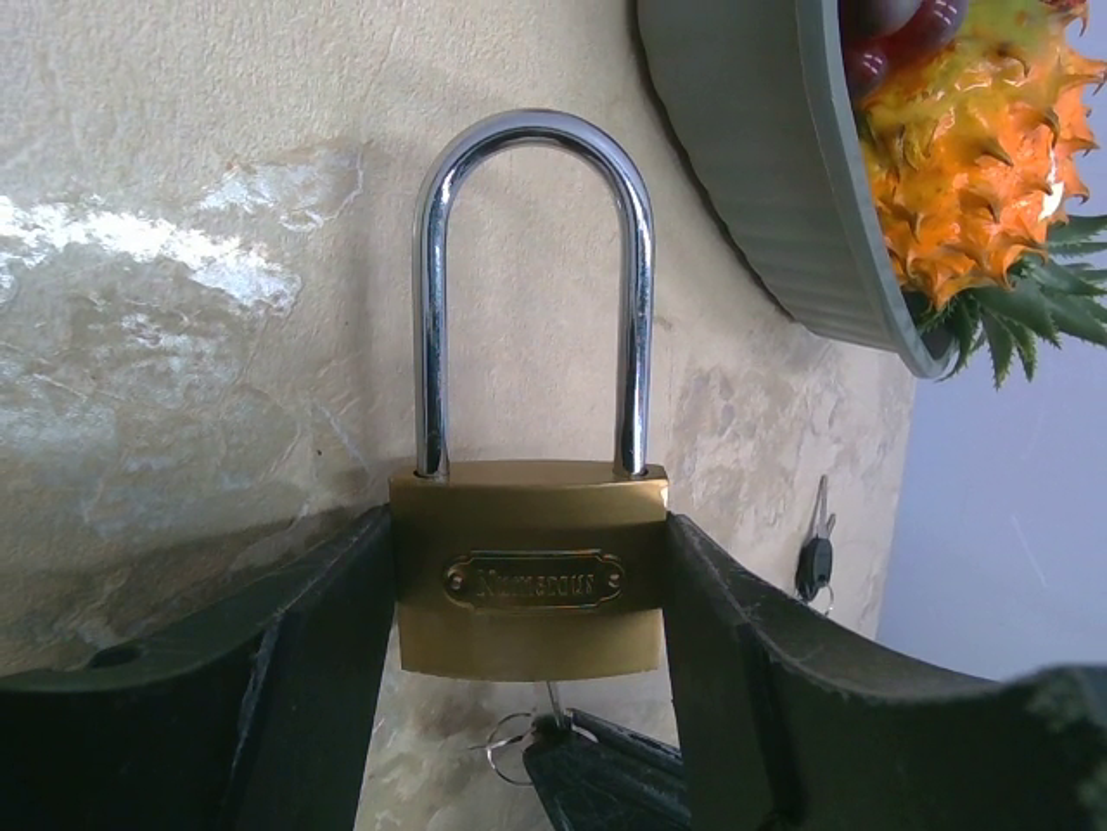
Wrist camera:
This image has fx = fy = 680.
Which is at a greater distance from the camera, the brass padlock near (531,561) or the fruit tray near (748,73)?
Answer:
fruit tray
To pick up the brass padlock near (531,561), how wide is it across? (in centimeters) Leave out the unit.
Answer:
4.5
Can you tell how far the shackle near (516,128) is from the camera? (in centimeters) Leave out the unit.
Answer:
12.2
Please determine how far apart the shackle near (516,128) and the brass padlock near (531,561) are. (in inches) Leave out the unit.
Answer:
3.3
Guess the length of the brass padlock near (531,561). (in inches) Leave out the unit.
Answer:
4.4
